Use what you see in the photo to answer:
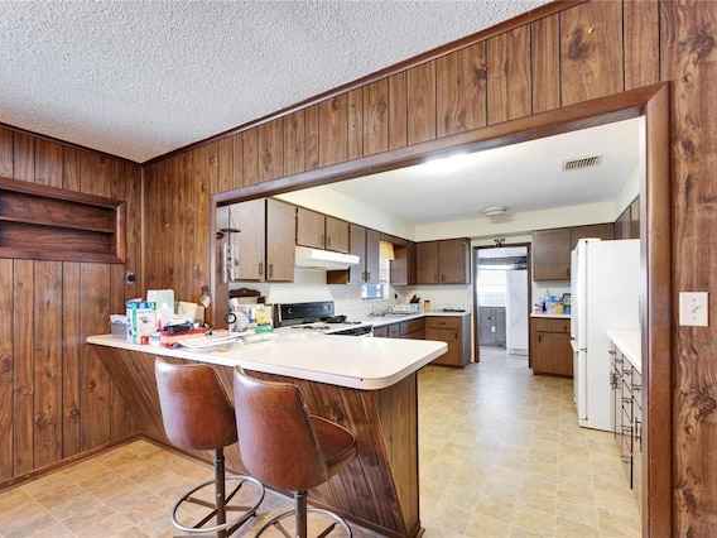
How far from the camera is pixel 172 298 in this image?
8.87 feet

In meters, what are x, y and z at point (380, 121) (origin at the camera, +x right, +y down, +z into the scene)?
(0.12, -0.77, 1.76)

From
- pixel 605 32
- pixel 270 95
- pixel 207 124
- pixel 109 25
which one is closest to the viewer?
pixel 605 32

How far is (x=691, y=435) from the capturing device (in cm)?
109

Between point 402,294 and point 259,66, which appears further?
point 402,294

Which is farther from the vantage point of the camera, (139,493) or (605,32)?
(139,493)

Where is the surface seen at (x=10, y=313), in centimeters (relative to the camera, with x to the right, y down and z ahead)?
(-233, 30, 240)

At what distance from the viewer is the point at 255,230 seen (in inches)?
117

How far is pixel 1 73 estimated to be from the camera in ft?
5.99

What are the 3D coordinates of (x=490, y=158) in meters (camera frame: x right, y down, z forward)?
(1.17, -0.98, 2.93)

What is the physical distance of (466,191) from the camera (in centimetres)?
392

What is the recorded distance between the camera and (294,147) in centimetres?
211

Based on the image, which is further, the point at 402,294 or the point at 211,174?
the point at 402,294

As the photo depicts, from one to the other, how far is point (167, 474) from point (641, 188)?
319 cm

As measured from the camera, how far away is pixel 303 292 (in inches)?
157

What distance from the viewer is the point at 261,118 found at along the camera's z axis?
7.40 feet

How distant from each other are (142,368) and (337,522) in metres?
1.65

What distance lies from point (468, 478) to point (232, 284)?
99.0 inches

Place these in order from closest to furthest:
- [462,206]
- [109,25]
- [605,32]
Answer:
[605,32] → [109,25] → [462,206]

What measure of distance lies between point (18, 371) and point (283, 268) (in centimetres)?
195

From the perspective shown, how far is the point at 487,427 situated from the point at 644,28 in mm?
2942

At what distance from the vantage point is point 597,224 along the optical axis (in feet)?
14.5

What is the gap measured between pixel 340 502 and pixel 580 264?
2.81 metres
